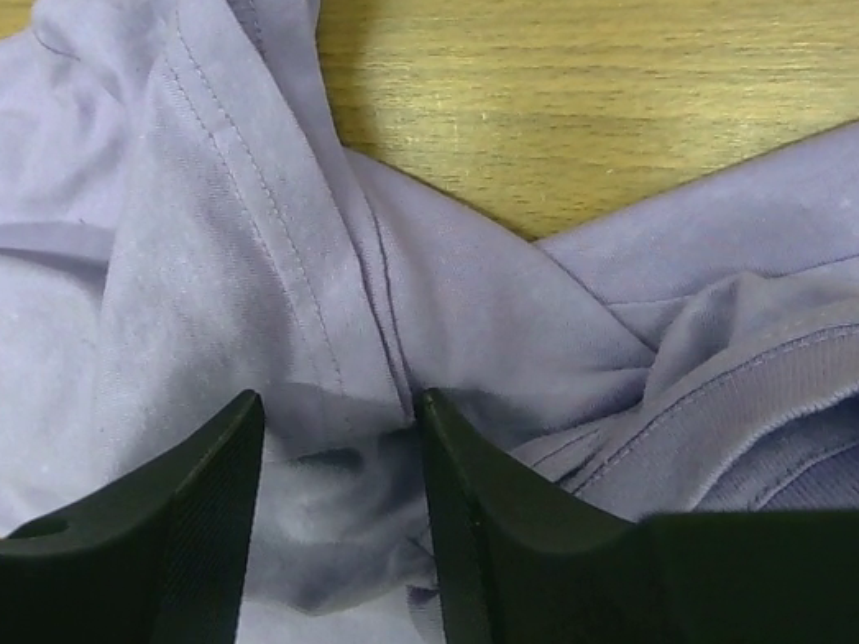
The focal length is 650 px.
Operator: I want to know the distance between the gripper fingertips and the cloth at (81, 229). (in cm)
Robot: around 10.8 centimeters
